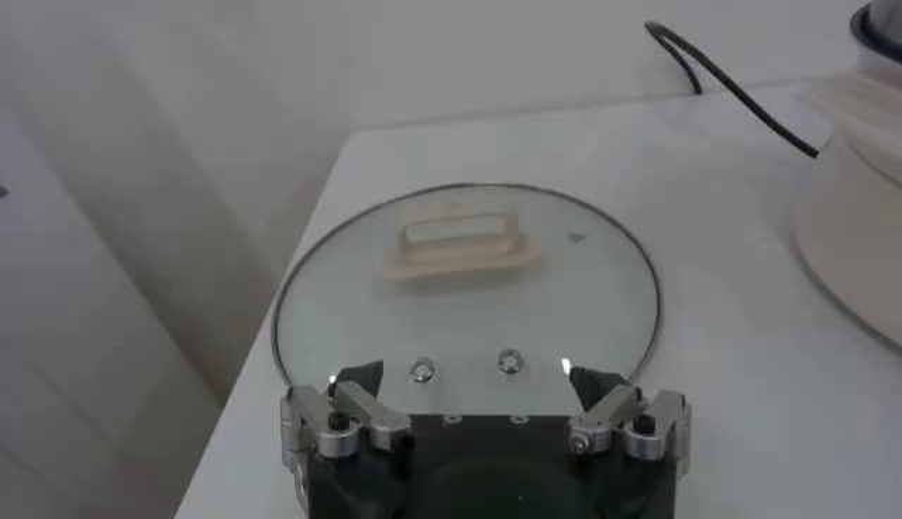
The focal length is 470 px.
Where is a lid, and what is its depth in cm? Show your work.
Location: (484, 285)
Edge pixels: (278, 299), (658, 299)
Size in the image = 658 - 278 = 380 px
Physical size ≈ 27.8 cm
Depth = focal length · physical size / size in the image = 470 · 27.8 / 380 = 34.4 cm
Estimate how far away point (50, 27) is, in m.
0.52
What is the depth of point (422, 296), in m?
0.34
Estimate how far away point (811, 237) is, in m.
0.32
